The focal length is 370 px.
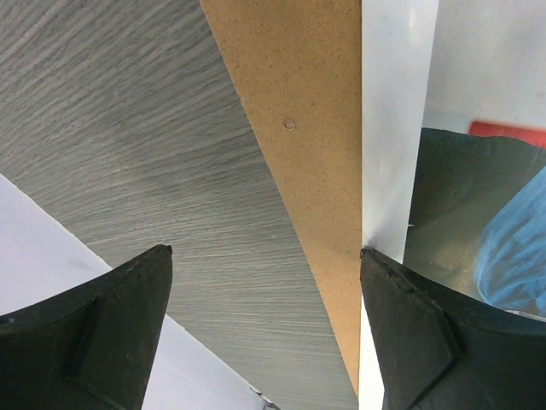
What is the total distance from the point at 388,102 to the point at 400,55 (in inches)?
0.51

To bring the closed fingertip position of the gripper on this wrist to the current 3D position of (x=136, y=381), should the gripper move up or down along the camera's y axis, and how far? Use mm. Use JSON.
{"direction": "down", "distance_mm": 34}

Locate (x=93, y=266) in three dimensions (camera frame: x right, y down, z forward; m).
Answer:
(-0.164, 0.056, 0.334)

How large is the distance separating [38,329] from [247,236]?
0.366 feet

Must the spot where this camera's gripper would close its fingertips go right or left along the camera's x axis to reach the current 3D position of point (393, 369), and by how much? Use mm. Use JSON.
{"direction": "right", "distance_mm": 39}

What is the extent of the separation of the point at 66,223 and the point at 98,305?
0.165 m

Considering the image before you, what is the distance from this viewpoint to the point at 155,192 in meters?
0.170

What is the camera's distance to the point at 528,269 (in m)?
0.128

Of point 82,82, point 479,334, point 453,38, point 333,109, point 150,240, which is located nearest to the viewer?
point 479,334

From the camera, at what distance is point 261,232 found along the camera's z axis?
0.166m

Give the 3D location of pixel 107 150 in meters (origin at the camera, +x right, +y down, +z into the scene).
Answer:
(-0.072, -0.024, 0.160)

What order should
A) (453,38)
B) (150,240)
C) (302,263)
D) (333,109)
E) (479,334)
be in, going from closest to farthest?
(479,334), (453,38), (333,109), (302,263), (150,240)

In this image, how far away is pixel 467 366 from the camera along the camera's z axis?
0.224 ft

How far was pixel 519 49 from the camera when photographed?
8.3 centimetres

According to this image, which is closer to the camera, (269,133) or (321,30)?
(321,30)

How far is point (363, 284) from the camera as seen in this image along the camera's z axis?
0.143m

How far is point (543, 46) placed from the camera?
8.1cm

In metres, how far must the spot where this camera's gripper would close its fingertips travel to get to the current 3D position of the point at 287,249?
0.022

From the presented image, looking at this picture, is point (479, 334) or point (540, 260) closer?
point (479, 334)

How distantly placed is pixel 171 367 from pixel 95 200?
255 mm

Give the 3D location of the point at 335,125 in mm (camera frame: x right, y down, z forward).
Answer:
(19, -24, 110)

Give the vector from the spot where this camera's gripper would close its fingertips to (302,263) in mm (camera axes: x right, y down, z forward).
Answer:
(17, 9, 24)

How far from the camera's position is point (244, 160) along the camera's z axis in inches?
5.40

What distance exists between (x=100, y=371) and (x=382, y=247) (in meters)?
0.104

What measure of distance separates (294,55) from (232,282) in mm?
142

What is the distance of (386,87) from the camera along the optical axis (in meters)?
0.097

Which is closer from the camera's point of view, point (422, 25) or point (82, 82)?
point (422, 25)
